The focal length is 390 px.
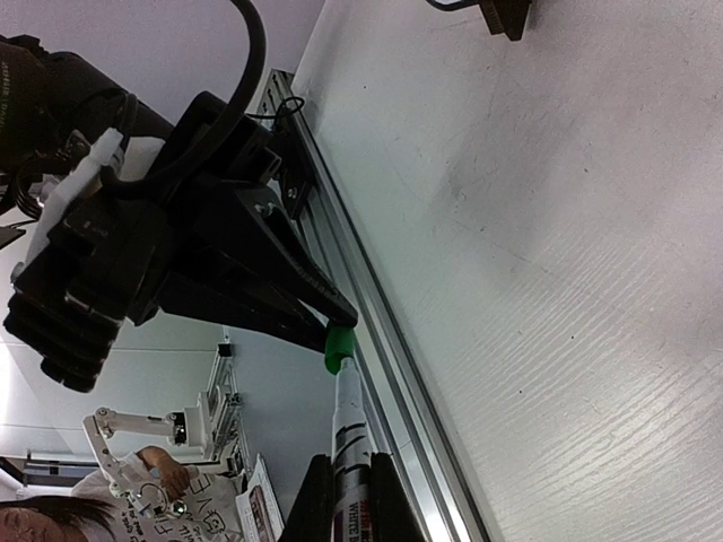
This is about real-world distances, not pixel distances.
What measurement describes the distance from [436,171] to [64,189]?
24.4 cm

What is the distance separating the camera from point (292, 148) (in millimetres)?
484

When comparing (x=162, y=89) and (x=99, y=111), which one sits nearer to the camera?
(x=99, y=111)

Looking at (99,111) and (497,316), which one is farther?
(497,316)

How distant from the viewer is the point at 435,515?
9.08 inches

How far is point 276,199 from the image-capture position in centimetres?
18.6

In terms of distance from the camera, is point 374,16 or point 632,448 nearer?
point 632,448

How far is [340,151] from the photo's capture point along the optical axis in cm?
41.1

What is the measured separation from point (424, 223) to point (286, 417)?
341mm

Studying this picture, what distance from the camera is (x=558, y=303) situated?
181 mm

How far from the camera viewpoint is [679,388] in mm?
120

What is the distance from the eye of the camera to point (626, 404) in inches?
5.57

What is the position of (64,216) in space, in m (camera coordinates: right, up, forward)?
(-0.062, 0.012, 0.068)

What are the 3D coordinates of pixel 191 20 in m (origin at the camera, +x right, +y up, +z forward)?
(-0.247, 0.386, 0.473)

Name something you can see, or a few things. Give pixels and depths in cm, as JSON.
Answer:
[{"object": "green marker cap", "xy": [338, 349], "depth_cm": 14.7}, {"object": "small black block", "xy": [504, 16], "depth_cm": 17.9}, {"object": "white marker", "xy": [349, 416], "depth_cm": 10.7}]

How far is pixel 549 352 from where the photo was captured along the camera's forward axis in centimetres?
18.4

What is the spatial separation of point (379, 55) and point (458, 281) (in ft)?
0.816

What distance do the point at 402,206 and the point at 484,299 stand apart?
0.372ft
